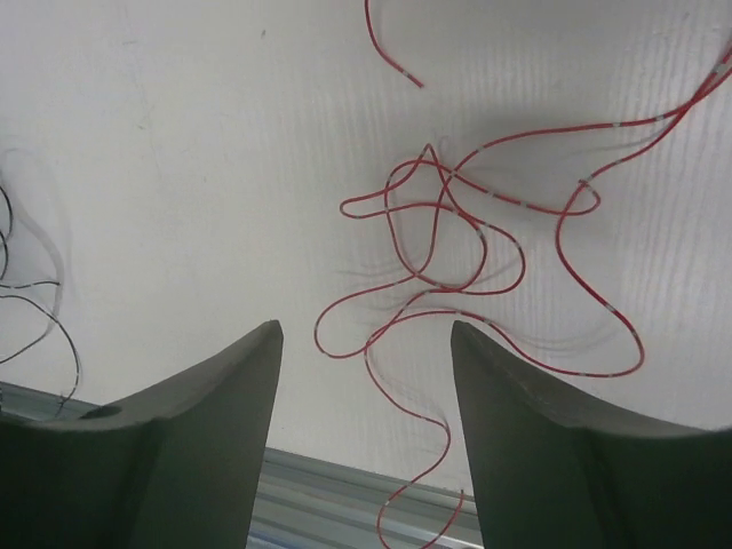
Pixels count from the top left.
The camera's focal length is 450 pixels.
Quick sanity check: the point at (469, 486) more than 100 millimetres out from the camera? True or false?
True.
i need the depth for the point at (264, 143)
Approx. 22.6 centimetres.
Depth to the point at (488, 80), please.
Approx. 17.5 centimetres.
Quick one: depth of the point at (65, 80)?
Approx. 26.2 centimetres.
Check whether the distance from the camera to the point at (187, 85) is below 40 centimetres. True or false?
True.
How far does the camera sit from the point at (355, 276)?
Approx. 23.5 centimetres.
